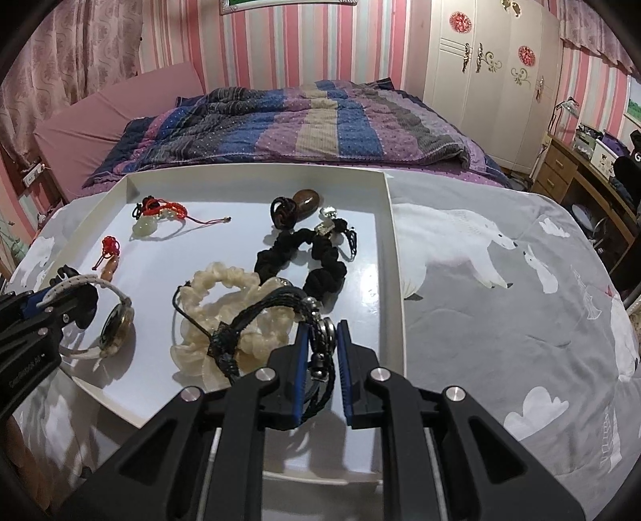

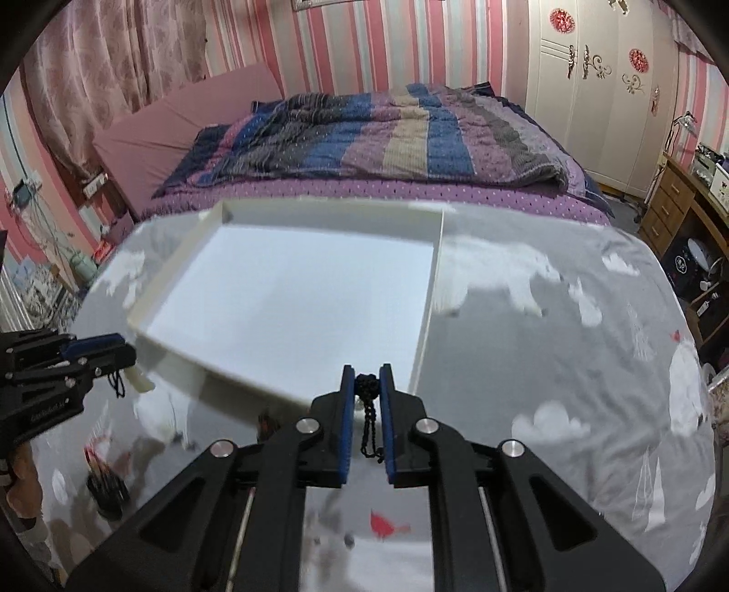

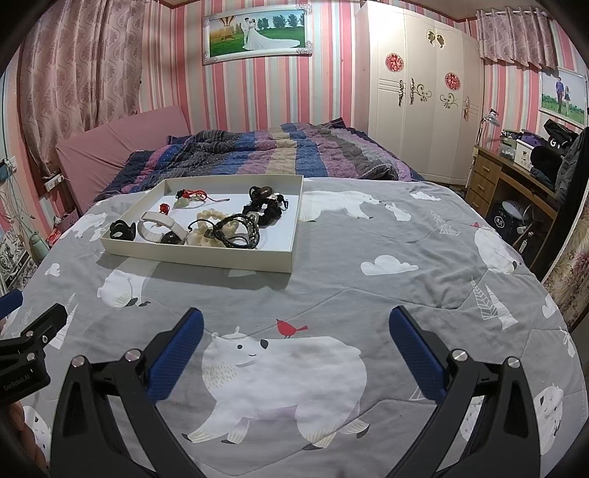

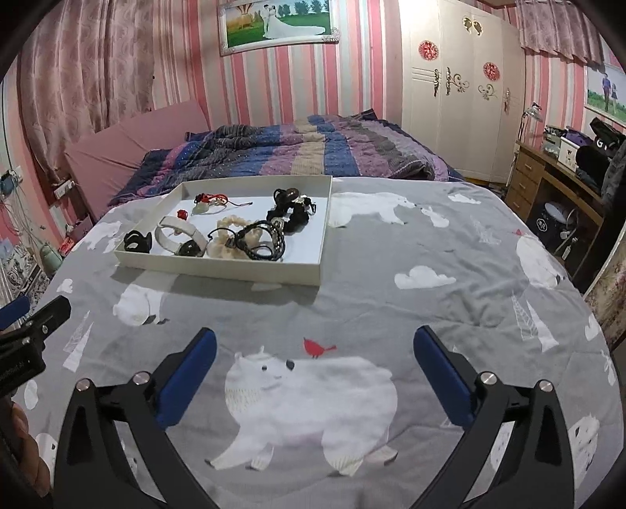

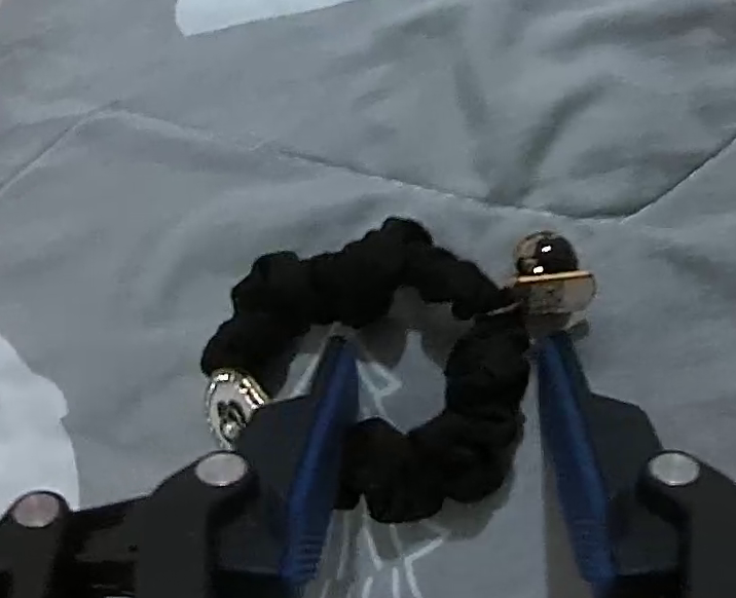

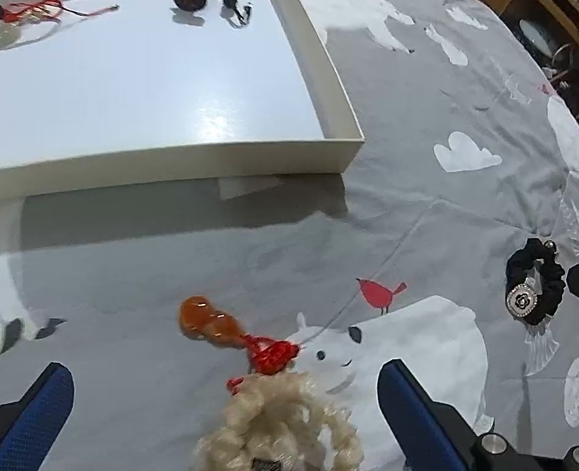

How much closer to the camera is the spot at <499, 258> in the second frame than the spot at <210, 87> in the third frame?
194.8 cm.
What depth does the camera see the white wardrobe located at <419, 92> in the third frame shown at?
~176.6 cm.
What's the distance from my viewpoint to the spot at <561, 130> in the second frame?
~149.7 cm.
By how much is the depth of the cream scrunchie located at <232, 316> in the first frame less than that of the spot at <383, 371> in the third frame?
4.3 cm.
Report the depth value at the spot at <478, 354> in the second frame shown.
~23.1 cm.
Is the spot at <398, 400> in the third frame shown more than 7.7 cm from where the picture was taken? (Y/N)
Y.
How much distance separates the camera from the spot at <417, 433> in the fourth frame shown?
~14.3 cm.
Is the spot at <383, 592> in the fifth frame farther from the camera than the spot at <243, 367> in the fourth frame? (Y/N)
N.
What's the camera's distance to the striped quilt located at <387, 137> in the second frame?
~108.3 cm.
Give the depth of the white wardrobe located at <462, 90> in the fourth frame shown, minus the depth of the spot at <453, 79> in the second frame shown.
-25.7 cm.
